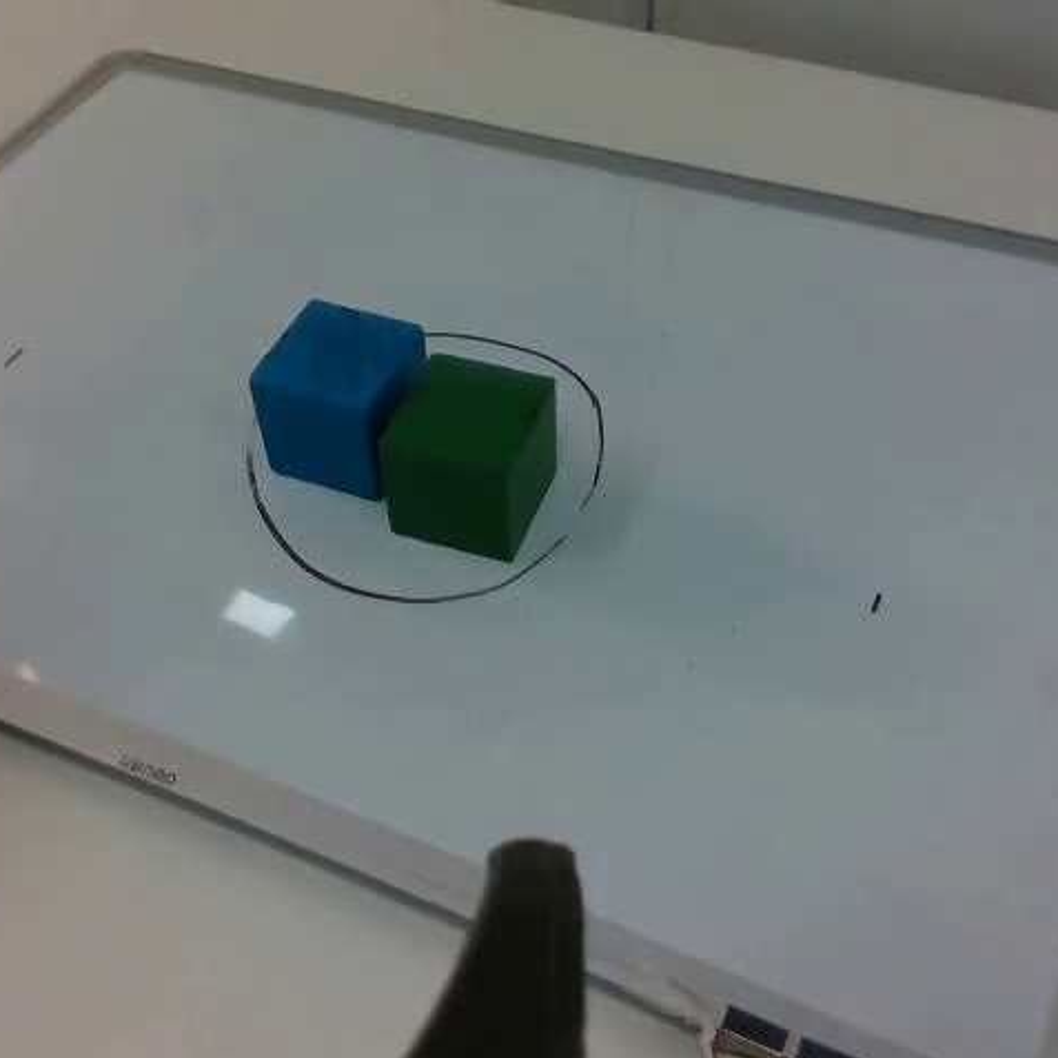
Given that the whiteboard located at (808, 682) won't move, must the blue cube located at (329, 387) go left or right to reach it? Answer in JSON.
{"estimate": "right"}
In terms of width, is the blue cube located at (329, 387) larger than 0.03 meters? Answer in JSON.
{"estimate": true}
In this photo, which way must the whiteboard located at (808, 682) travel vertically to reach the green cube located at (469, 449): up or down? Answer in JSON.
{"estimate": "up"}
Measured against the whiteboard located at (808, 682), does the green cube located at (469, 449) sit left or right in the frame? Answer in JSON.
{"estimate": "left"}
